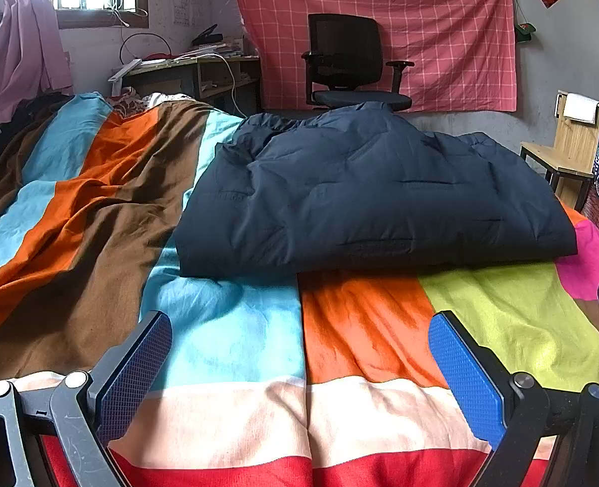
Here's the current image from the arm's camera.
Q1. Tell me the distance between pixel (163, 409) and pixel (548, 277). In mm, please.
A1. 433 mm.

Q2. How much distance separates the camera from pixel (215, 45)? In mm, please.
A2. 1269 mm.

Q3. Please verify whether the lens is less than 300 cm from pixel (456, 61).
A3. Yep.

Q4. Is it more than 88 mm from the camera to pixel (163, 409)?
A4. Yep.

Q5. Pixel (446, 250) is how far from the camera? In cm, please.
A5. 29 cm.

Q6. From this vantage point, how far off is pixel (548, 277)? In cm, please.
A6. 29 cm.

